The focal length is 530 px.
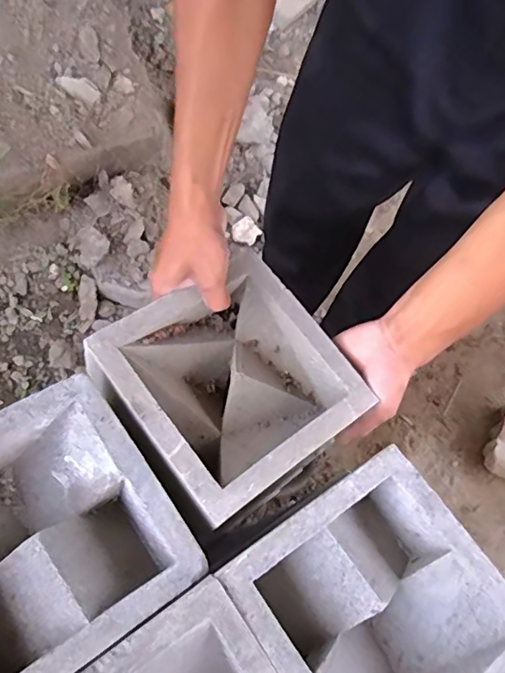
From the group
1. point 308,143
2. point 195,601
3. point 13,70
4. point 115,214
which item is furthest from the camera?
point 115,214

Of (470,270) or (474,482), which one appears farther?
(474,482)

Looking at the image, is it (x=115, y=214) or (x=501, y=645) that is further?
(x=115, y=214)

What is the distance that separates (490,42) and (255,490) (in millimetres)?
427

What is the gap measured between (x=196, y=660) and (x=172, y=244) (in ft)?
1.129

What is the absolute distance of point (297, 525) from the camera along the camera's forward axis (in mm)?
429

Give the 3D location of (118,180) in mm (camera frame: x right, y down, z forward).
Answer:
(-272, -312, 1087)

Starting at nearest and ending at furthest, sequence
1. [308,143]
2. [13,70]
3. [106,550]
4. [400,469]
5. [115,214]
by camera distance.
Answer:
1. [106,550]
2. [400,469]
3. [308,143]
4. [13,70]
5. [115,214]

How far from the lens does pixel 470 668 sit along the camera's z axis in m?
0.417

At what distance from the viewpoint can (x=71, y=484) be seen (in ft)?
1.410

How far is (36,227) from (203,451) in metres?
0.776

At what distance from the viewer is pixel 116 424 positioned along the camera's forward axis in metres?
0.437

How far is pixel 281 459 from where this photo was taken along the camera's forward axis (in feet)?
1.512

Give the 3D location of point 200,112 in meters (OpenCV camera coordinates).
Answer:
(-0.042, -0.176, 0.433)

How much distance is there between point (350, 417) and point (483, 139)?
290 mm

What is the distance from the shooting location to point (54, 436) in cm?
44.1

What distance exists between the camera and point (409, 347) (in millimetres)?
505

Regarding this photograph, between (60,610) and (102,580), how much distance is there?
3.8cm

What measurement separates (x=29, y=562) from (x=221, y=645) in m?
0.159

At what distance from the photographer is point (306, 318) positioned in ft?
1.773

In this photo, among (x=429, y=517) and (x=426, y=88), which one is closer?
(x=429, y=517)

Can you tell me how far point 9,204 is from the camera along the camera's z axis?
975 millimetres

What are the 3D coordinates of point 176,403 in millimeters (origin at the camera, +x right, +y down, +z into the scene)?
(-73, 64, 494)
